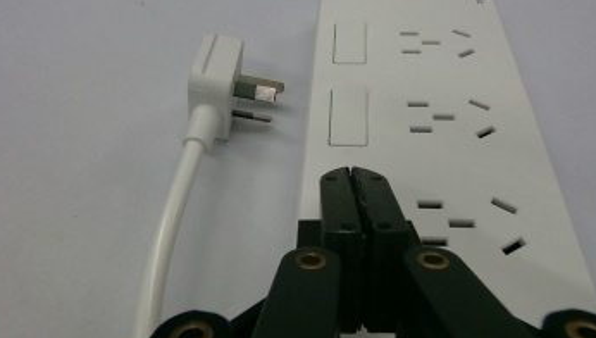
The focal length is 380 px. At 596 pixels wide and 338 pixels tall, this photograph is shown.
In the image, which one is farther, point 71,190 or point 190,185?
point 71,190

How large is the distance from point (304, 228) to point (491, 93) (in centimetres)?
10.2

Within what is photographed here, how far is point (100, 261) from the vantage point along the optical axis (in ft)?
0.464

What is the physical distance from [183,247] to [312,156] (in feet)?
0.196

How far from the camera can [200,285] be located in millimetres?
133

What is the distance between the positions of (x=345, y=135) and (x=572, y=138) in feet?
0.344

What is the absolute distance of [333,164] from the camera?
12.9 centimetres

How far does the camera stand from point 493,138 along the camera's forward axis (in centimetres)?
12.9

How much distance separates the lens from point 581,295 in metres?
0.091

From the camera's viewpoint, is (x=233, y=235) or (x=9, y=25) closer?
(x=233, y=235)

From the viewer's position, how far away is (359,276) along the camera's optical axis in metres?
0.075

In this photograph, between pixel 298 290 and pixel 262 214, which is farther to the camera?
pixel 262 214

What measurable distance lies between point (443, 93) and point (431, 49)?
0.089 ft

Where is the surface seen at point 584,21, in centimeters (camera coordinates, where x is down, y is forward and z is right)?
(-8.2, 20.1, 16.0)

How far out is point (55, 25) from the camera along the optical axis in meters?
0.235

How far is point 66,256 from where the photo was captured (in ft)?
0.472

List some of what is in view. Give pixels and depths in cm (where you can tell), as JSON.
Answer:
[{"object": "white cable", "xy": [173, 209]}, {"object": "white power strip", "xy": [434, 116], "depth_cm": 13.7}]

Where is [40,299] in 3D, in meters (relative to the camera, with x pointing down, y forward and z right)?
(0.046, 0.135, -0.090)
